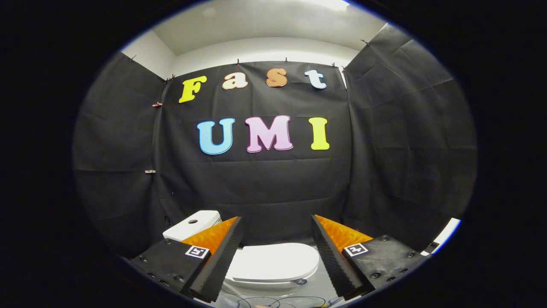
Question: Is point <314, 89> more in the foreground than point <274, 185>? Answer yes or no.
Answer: no

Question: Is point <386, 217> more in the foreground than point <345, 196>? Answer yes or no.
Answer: yes

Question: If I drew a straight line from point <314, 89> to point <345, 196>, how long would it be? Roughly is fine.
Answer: 125 centimetres

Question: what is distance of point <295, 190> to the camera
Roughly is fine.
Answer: 104 centimetres

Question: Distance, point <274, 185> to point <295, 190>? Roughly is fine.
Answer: 17 centimetres

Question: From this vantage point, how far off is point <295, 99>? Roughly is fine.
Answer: 117 centimetres

